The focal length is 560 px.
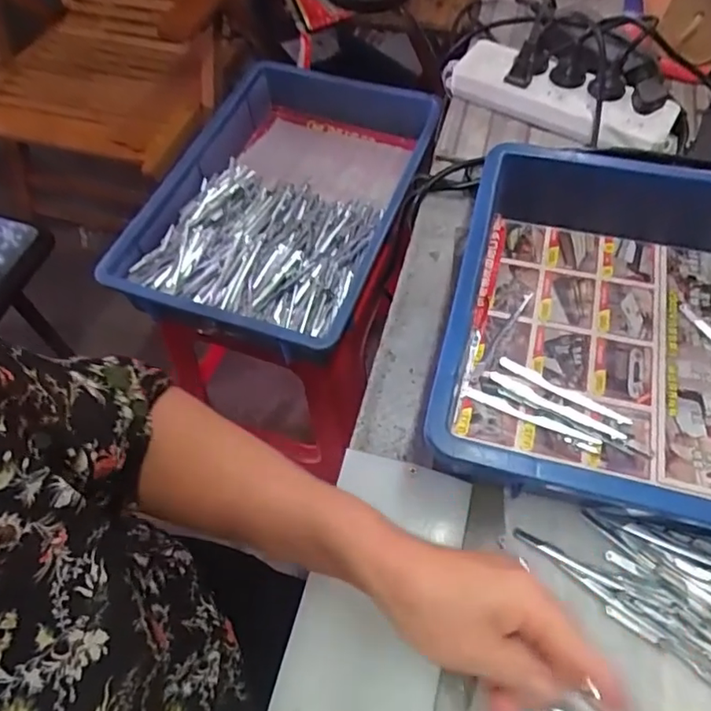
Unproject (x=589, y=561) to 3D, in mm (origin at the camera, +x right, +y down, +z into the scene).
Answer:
(160, 141, 385)

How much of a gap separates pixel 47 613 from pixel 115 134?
1.180 m

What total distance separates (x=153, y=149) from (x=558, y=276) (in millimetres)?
995

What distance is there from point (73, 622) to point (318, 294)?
45.9 centimetres

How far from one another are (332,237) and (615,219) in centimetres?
34.2

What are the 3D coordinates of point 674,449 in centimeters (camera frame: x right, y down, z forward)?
(23.7, 7.0, 42.0)

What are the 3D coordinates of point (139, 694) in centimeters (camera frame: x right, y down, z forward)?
(-11.1, 17.3, 28.9)

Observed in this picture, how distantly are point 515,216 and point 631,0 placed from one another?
0.536 m

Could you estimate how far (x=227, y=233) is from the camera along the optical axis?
28.11 inches

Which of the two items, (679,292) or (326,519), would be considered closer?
(326,519)

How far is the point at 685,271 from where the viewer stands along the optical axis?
0.506m

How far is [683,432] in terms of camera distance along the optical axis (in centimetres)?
42.6

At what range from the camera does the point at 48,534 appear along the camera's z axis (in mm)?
252

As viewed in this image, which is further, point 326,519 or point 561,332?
point 561,332

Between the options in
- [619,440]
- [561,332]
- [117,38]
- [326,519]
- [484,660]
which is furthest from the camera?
[117,38]

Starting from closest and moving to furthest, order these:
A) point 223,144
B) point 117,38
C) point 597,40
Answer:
point 597,40
point 223,144
point 117,38

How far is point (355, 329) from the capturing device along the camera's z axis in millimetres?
801

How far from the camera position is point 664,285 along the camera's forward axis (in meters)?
0.501

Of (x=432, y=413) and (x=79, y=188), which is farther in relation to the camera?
(x=79, y=188)

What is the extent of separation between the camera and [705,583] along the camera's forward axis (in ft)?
1.185

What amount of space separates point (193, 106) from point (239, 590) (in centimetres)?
107.8

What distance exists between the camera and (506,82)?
0.616 m

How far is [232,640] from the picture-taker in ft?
1.405
